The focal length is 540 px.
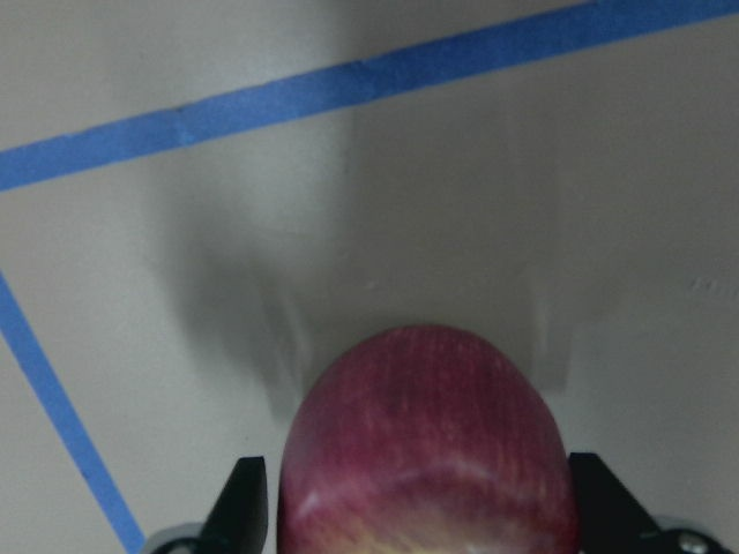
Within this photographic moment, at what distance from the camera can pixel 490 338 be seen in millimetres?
156

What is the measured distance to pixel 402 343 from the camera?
15.0 cm

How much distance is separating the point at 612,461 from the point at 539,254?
0.258 feet

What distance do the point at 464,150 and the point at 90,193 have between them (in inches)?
3.86

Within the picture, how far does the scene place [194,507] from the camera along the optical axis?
18.4 cm

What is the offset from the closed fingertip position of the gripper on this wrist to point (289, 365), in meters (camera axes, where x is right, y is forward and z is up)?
(-0.037, 0.001, 0.032)

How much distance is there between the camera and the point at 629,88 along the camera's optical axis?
0.13 meters

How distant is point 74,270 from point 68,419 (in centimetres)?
5.3

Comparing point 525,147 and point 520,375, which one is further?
point 520,375

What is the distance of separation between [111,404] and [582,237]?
0.15 meters

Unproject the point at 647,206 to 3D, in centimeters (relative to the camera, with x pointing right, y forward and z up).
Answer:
(7.2, 14.0, 1.9)

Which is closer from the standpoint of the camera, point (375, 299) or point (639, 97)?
point (639, 97)

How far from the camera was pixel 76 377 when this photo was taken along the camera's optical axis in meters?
0.16

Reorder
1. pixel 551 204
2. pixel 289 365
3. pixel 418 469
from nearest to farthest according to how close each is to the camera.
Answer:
pixel 418 469 < pixel 551 204 < pixel 289 365

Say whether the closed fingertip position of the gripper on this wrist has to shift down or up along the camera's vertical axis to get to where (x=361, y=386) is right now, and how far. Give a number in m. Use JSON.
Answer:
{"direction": "up", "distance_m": 0.030}

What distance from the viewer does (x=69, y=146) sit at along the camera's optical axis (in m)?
0.14

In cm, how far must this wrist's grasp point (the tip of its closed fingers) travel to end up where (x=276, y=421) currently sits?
4.5

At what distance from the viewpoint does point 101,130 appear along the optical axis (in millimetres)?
134

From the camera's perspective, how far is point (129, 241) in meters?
0.15

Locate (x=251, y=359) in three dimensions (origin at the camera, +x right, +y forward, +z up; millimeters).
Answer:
(-36, 160, -24)

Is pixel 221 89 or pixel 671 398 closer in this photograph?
pixel 221 89

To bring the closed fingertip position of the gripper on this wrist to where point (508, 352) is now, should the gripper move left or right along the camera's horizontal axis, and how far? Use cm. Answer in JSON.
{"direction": "right", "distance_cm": 2.8}

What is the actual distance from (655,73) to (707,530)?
15.6 cm

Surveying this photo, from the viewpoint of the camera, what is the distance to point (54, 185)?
0.459 feet

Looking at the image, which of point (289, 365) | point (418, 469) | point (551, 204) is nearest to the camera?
point (418, 469)

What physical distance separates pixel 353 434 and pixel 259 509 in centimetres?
3.5

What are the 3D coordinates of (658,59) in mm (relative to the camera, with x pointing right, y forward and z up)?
(67, 126, 52)
